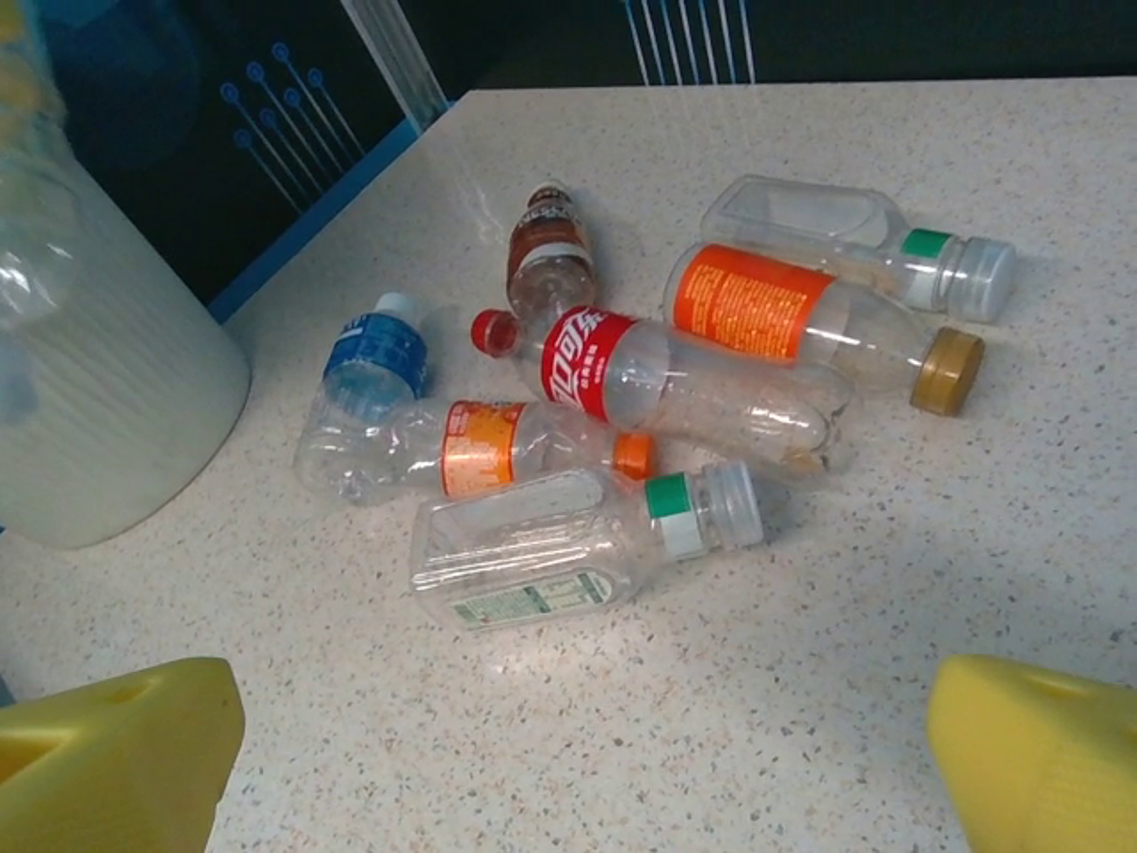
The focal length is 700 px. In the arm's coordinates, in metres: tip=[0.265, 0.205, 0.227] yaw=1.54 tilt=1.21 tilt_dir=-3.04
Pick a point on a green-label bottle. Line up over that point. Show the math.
Green-label bottle: pixel (855, 237)
Spot straight below the gripper: below the picture
Offset right in the picture ~ 0.102 m
Offset up in the picture ~ 0.281 m
Picture right, in the arm's axes = (cos(yaw), sin(yaw)) = (cos(1.54), sin(1.54)) = (0.031, 1.000)
Picture up, in the arm's axes = (-sin(yaw), cos(yaw)) = (-1.000, 0.031)
Move = offset right * picture right + offset up * picture up = 0.102 * (0.031, 1.000) + 0.281 * (-1.000, 0.031) = (-0.278, 0.111) m
Goal = tip + move = (0.265, 0.205) + (-0.278, 0.111) = (-0.013, 0.316) m
Distance to move = sqrt((-0.278)**2 + 0.111**2) = 0.299 m
Lined up before moving (within 0.02 m)? 0.299 >= 0.02, so no
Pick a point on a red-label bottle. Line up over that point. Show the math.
Red-label bottle: pixel (606, 356)
Spot straight below the gripper: below the picture
Offset right in the picture ~ -0.035 m
Offset up in the picture ~ 0.236 m
Picture right, in the arm's axes = (cos(yaw), sin(yaw)) = (cos(1.54), sin(1.54)) = (0.031, 1.000)
Picture up, in the arm's axes = (-sin(yaw), cos(yaw)) = (-1.000, 0.031)
Move = offset right * picture right + offset up * picture up = -0.035 * (0.031, 1.000) + 0.236 * (-1.000, 0.031) = (-0.237, -0.028) m
Goal = tip + move = (0.265, 0.205) + (-0.237, -0.028) = (0.028, 0.177) m
Distance to move = sqrt((-0.237)**2 + (-0.028)**2) = 0.239 m
Lined up before moving (within 0.02 m)? 0.239 >= 0.02, so no
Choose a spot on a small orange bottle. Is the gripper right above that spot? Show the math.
Small orange bottle: pixel (482, 445)
Spot straight below the gripper: below the picture
Offset right in the picture ~ -0.107 m
Offset up in the picture ~ 0.203 m
Picture right, in the arm's axes = (cos(yaw), sin(yaw)) = (cos(1.54), sin(1.54)) = (0.031, 1.000)
Picture up, in the arm's axes = (-sin(yaw), cos(yaw)) = (-1.000, 0.031)
Move = offset right * picture right + offset up * picture up = -0.107 * (0.031, 1.000) + 0.203 * (-1.000, 0.031) = (-0.206, -0.101) m
Goal = tip + move = (0.265, 0.205) + (-0.206, -0.101) = (0.059, 0.104) m
Distance to move = sqrt((-0.206)**2 + (-0.101)**2) = 0.229 m
Lined up (within 0.02 m)? 0.229 >= 0.02, so no
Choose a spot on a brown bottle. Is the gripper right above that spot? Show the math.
Brown bottle: pixel (551, 240)
Spot straight below the gripper: below the picture
Offset right in the picture ~ -0.065 m
Offset up in the picture ~ 0.349 m
Picture right, in the arm's axes = (cos(yaw), sin(yaw)) = (cos(1.54), sin(1.54)) = (0.031, 1.000)
Picture up, in the arm's axes = (-sin(yaw), cos(yaw)) = (-1.000, 0.031)
Move = offset right * picture right + offset up * picture up = -0.065 * (0.031, 1.000) + 0.349 * (-1.000, 0.031) = (-0.351, -0.054) m
Goal = tip + move = (0.265, 0.205) + (-0.351, -0.054) = (-0.086, 0.151) m
Distance to move = sqrt((-0.351)**2 + (-0.054)**2) = 0.355 m
Lined up (within 0.02 m)? 0.355 >= 0.02, so no
